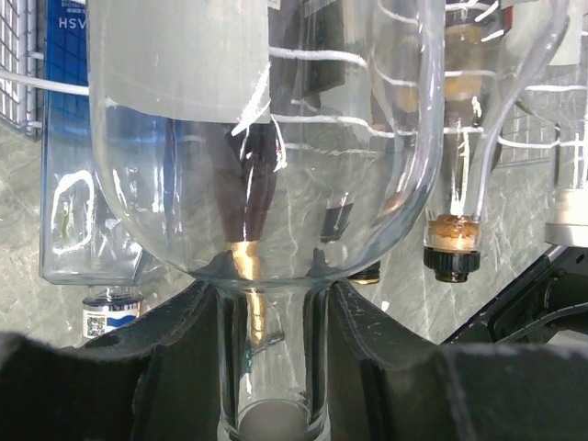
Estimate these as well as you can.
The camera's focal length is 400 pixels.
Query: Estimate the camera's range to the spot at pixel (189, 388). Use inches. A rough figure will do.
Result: About 3 inches
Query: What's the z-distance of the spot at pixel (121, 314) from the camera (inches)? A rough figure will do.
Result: About 9 inches
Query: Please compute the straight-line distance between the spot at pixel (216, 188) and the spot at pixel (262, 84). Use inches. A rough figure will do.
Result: About 1 inch
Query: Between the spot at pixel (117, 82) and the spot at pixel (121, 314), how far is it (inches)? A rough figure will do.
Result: About 6 inches
